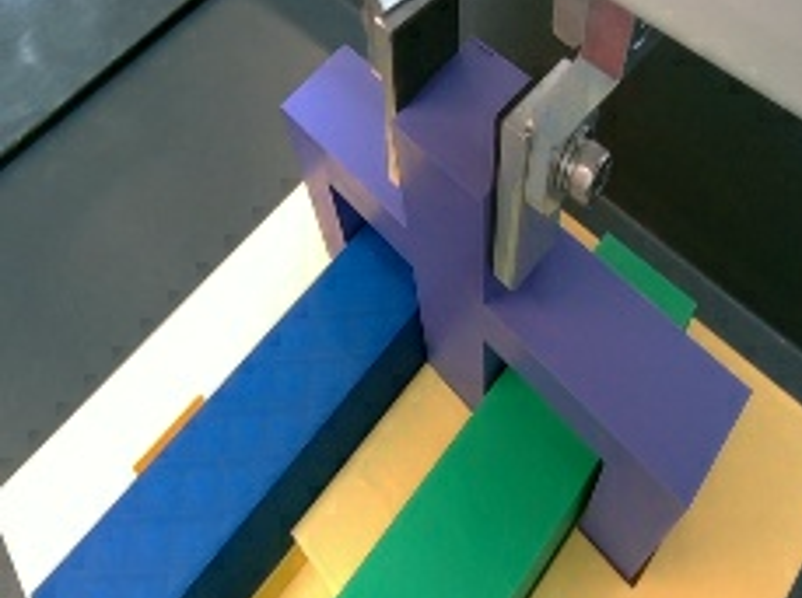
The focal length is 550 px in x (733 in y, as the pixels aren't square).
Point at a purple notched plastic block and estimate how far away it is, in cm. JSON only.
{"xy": [660, 414], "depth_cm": 13.5}
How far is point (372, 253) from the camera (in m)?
0.208
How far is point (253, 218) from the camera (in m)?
0.329
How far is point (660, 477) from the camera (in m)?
0.129
